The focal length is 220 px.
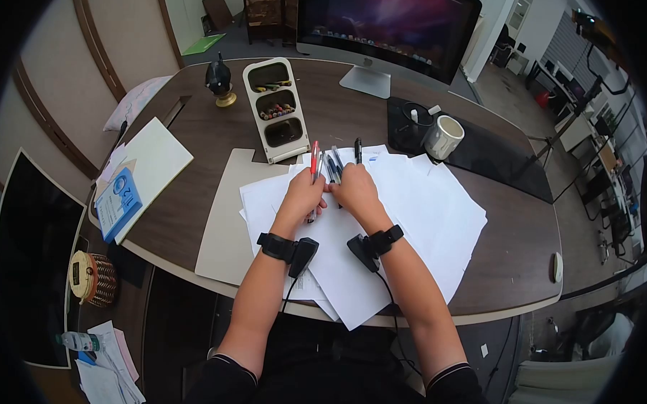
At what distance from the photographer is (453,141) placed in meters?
0.469

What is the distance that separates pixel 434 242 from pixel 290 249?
0.990 feet

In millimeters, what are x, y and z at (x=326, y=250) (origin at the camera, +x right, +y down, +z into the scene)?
(6, 92, 413)

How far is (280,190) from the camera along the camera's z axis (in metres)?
0.457

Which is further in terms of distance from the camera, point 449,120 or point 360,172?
point 449,120

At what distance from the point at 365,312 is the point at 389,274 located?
9.8 centimetres

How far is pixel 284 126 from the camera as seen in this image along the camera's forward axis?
1.777ft

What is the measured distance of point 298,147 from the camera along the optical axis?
1.628ft

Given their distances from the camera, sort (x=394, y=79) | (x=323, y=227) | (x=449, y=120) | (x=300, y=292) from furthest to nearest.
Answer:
(x=394, y=79) → (x=449, y=120) → (x=323, y=227) → (x=300, y=292)

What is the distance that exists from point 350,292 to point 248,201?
0.279 meters

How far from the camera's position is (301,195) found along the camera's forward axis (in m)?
0.365

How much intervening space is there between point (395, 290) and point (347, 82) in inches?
25.48

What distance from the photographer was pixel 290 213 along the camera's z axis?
34.9 centimetres

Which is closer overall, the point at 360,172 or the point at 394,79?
the point at 360,172

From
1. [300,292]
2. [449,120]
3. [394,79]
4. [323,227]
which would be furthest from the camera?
[394,79]

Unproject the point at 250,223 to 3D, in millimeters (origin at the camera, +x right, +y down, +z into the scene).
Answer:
(-149, 44, 433)

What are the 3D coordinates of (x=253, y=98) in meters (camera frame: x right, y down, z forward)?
(-0.145, -0.216, 0.406)

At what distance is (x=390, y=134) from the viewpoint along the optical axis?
22.29 inches

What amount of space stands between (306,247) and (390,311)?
212 mm

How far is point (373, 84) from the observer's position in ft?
2.204

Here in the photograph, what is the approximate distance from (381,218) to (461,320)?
0.402m

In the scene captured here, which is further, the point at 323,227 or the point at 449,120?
the point at 449,120

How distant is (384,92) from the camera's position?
2.151 ft
